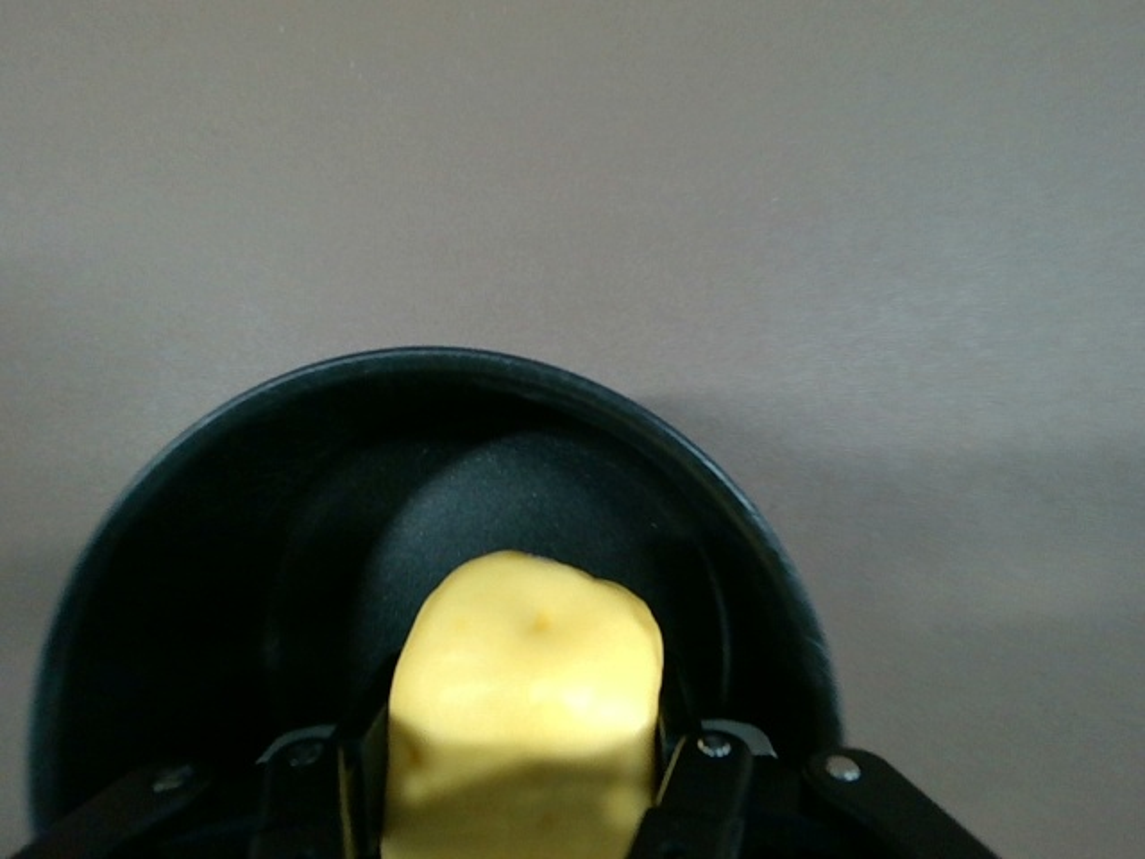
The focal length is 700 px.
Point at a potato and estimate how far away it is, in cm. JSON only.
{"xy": [526, 679], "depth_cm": 10.9}
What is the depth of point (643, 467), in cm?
17.0
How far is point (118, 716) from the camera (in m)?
0.12
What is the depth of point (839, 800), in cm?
10.0
